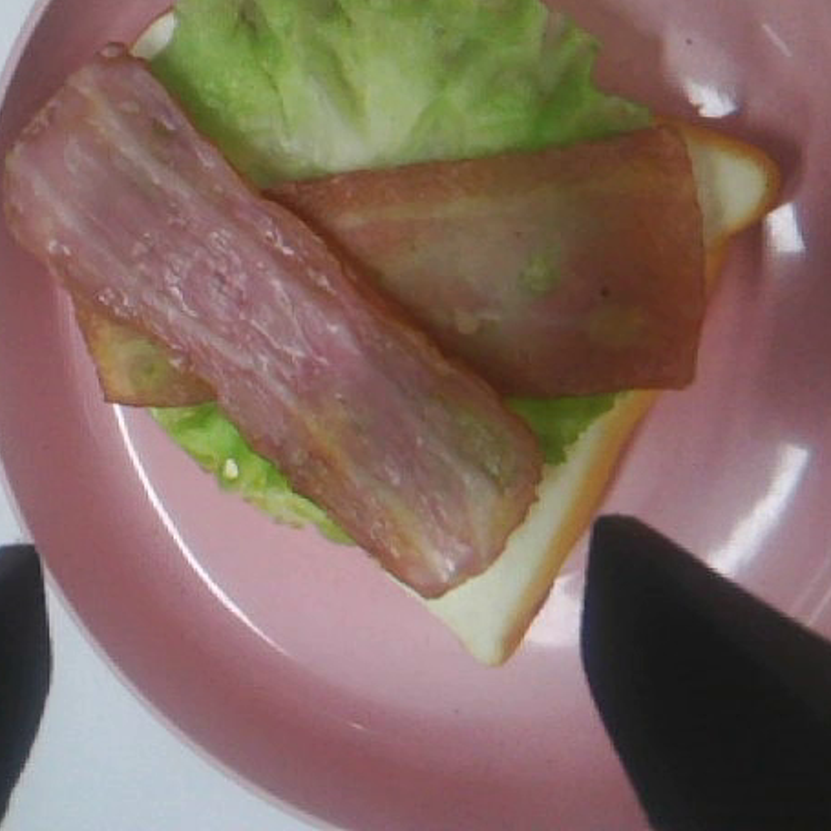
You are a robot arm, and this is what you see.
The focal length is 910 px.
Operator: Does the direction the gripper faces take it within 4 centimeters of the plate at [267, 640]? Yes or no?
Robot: no
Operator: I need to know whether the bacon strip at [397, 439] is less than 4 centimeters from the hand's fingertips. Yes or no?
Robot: no
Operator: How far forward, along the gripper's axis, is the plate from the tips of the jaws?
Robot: about 9 centimeters
